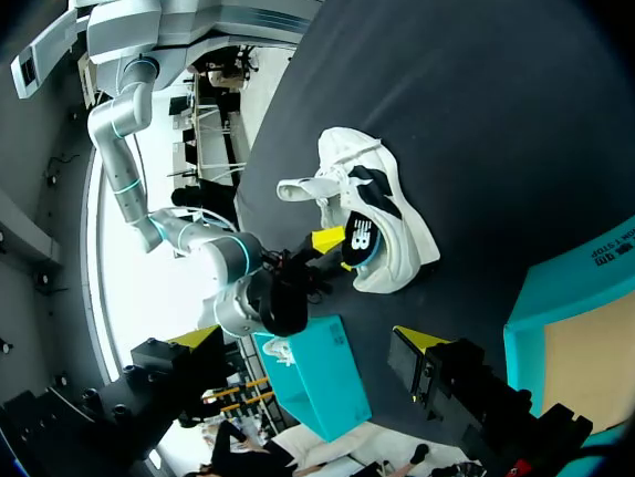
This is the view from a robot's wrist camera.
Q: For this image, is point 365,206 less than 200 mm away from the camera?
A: no
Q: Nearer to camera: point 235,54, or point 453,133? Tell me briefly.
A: It looks like point 453,133 is nearer.
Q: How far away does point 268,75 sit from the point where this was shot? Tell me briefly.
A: About 2305 mm.
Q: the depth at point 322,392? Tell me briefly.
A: 436 mm from the camera.
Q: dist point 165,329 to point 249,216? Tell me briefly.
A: Around 2657 mm.
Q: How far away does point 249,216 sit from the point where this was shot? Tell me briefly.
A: 1000 mm.
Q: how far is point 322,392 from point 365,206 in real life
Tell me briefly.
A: About 410 mm, straight-line.
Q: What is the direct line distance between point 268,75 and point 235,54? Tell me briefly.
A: Approximately 890 mm.
